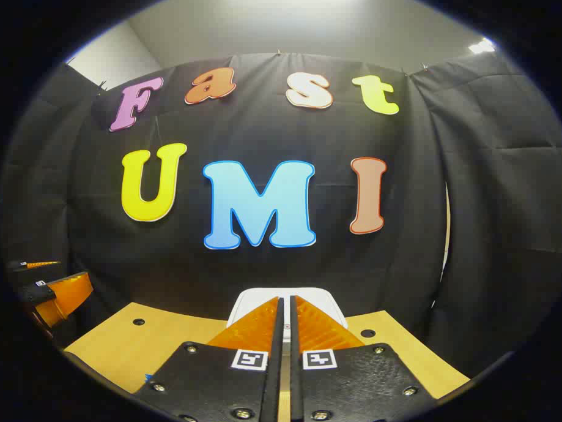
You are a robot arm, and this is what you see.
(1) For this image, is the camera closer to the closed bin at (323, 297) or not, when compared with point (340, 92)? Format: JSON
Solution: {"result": true}
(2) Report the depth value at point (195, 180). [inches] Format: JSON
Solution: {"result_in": 22.6}
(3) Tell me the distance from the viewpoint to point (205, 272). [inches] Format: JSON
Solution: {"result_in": 22.9}
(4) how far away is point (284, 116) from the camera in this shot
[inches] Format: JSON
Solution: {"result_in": 23.8}
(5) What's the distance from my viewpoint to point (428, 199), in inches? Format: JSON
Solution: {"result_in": 23.0}
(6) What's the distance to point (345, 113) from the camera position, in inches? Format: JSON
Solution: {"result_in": 24.4}
